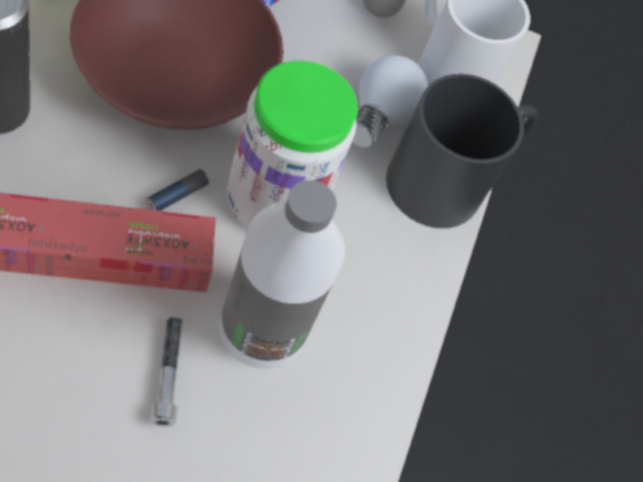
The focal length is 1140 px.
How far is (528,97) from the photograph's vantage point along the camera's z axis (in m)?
1.822

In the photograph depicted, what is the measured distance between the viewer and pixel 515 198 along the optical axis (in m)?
1.718

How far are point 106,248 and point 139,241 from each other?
24 mm

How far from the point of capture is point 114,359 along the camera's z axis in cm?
80.7

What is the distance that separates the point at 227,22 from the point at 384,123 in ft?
0.530

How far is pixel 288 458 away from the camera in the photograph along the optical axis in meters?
0.799

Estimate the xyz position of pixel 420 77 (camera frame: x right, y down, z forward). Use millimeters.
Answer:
(81, -134, 925)

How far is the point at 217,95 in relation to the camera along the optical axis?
0.932 metres

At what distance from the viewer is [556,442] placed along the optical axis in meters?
1.534

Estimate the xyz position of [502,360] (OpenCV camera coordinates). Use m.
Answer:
(0.250, 0.166, 1.578)

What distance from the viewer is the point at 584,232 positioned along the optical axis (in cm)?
171.4

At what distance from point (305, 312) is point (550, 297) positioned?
3.133 feet

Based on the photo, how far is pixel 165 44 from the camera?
94.7 cm

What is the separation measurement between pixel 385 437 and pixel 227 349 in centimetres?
13.0

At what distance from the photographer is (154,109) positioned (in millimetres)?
912

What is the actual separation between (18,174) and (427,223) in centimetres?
32.1

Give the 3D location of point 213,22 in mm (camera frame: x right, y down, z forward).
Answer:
(-91, -184, 957)

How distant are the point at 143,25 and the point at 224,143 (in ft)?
0.419
